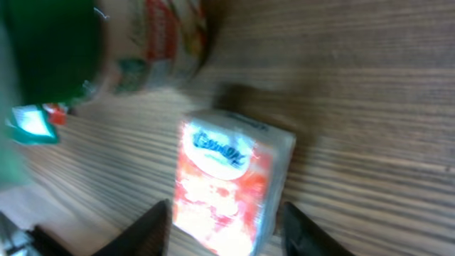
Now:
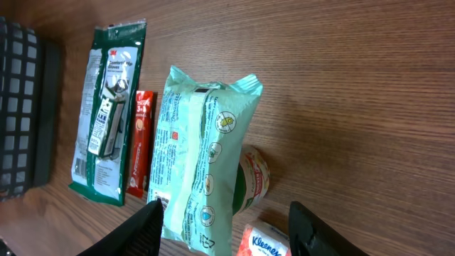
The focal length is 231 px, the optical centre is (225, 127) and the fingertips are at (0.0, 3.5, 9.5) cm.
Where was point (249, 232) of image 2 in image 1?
[185, 127]
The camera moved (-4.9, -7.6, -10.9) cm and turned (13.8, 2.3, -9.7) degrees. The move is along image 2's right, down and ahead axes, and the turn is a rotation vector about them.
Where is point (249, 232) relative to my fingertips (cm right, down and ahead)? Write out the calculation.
In image 1: (185, 127)
Lens distortion: small
Without the rotation = (185, 127) rotated by (-13.8, -2.3, 9.7) degrees = (170, 176)
Disparity in x = 170 - 249 = -79 px
Pixels from centre = 170 - 225 = -55 px
Depth = (focal length * move right - pixels from centre * move ahead) / disparity = (231 * (-4.9) - (-55) * (-10.9)) / (-79) = (-1131.9 - 599.5) / (-79) = -1731.4 / (-79) = 21.9 cm
Right of the camera = (x - centre x) * depth / focal length = (249 - 225) * 21.9 / 231 = 2.3 cm
Down from the camera = (y - centre y) * depth / focal length = (232 - 127) * 21.9 / 231 = 10.0 cm
Offset = (right, down, depth) - fingertips = (2.3, 10.0, 21.9) - (0.0, 3.5, 9.5) = (2.3, 6.5, 12.4) cm
Would the fingertips close on that exact spot? no
